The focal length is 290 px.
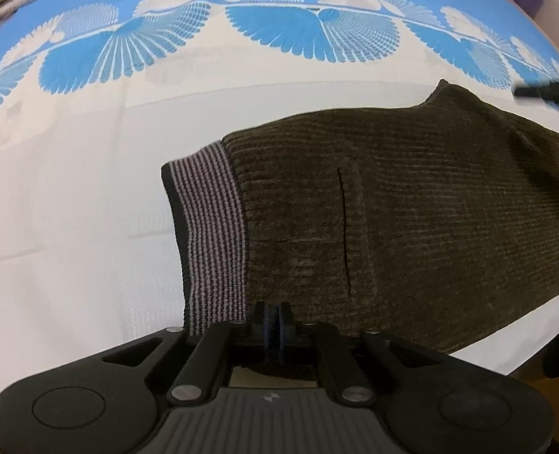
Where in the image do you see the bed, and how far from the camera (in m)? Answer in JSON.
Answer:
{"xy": [67, 211], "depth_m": 0.214}

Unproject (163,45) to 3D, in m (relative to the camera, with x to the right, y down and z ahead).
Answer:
(-0.147, -0.235, 0.298)

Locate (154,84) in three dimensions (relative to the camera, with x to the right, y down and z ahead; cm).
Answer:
(-13.7, -16.0, 27.3)

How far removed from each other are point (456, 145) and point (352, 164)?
138mm

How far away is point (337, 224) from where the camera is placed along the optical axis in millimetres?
190

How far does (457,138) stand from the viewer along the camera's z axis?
9.85 inches

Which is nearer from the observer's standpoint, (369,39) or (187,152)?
(187,152)

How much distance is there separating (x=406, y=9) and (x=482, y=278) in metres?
0.529

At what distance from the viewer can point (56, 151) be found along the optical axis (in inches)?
9.18

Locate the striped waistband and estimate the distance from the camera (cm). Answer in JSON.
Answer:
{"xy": [213, 231], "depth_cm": 17.1}

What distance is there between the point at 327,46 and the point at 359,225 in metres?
0.269

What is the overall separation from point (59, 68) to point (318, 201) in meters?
0.410

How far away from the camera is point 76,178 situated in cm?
22.6

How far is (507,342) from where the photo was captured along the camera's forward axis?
8.28 inches

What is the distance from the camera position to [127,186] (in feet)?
0.752

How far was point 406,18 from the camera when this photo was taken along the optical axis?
1.302 feet

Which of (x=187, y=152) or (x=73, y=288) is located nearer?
(x=73, y=288)

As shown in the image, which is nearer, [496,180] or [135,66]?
[496,180]

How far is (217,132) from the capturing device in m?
0.257
